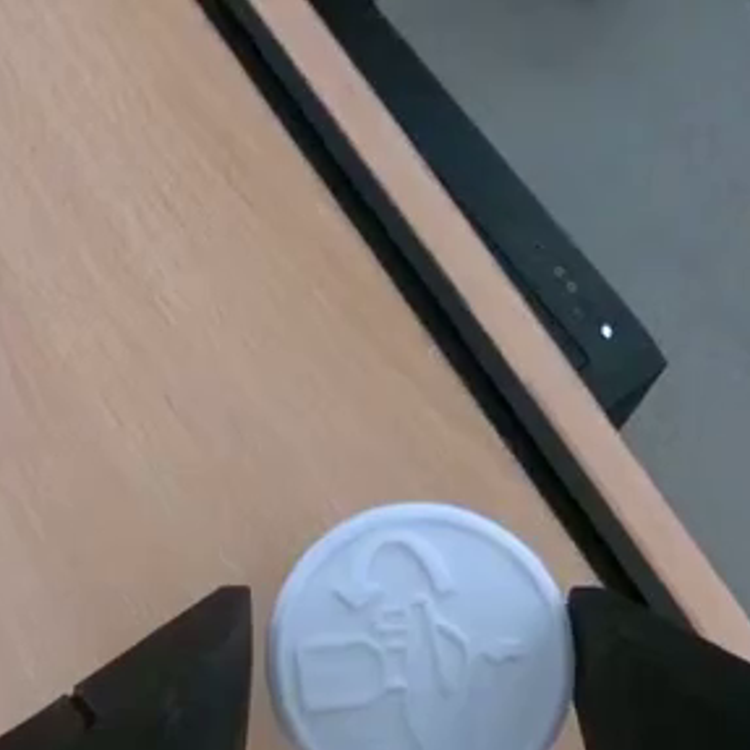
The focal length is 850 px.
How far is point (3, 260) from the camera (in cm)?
19.5
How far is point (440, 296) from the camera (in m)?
0.218
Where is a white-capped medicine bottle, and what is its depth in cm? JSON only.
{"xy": [422, 659], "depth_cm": 9.9}
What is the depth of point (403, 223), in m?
0.224
